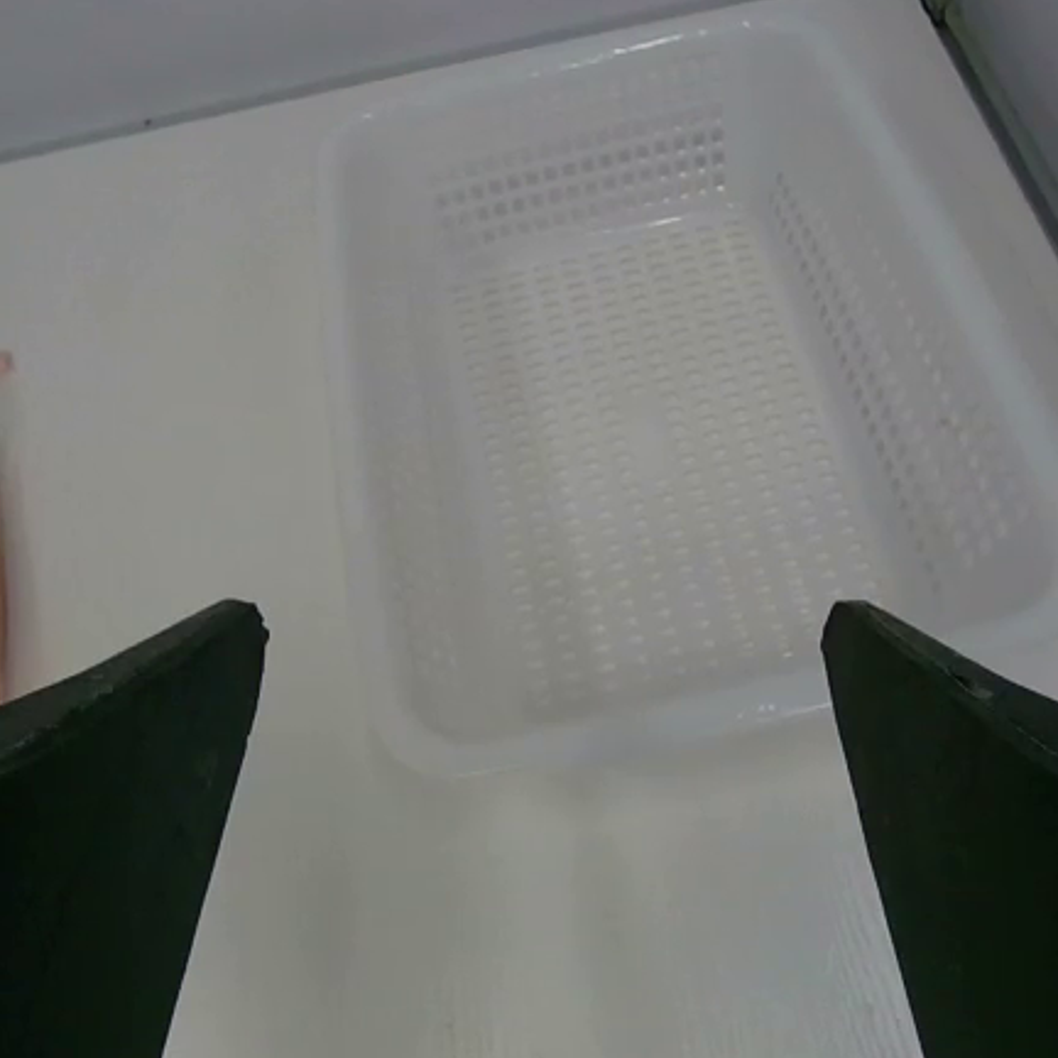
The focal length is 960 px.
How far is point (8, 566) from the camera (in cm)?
50.6
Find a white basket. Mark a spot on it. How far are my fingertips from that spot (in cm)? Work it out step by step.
Where the fingertips would meet: pixel (539, 618), depth ~ 14.9 cm
White basket: pixel (679, 388), depth ~ 50.8 cm
Ahead = object depth - fingertip depth = 50.8 - 14.9 = 35.9 cm
Right of the fingertips ~ 6.5 cm
Down from the fingertips ~ -7.3 cm
Total distance = sqrt(ahead**2 + right**2 + down**2) = sqrt(35.9**2 + 6.5**2 + (-7.3)**2) = 37.2 cm
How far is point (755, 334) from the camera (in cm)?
51.9
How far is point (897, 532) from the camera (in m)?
0.445
